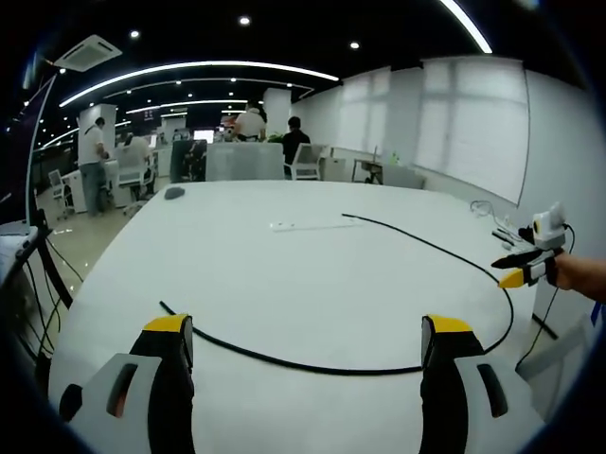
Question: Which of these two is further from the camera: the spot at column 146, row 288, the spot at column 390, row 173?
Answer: the spot at column 390, row 173

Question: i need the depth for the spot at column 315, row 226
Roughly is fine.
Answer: 57 cm

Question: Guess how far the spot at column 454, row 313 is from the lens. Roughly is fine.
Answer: 27 cm

